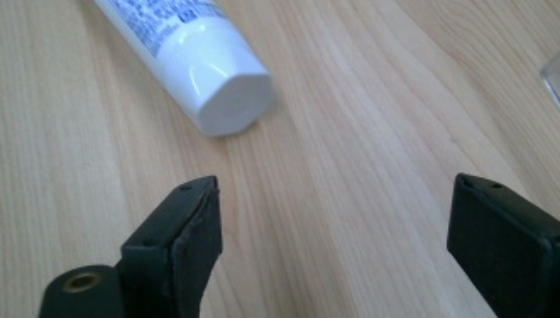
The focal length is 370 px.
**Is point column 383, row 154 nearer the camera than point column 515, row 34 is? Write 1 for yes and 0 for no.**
1

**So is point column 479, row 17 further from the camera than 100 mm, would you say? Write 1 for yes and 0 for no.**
1

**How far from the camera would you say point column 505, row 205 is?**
approximately 75 mm

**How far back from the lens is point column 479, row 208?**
approximately 81 mm

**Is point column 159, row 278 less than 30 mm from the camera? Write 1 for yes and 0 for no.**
0

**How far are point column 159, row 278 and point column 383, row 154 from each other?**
approximately 127 mm

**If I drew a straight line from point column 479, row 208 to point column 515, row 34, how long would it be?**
approximately 164 mm

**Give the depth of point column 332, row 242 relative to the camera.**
approximately 155 mm

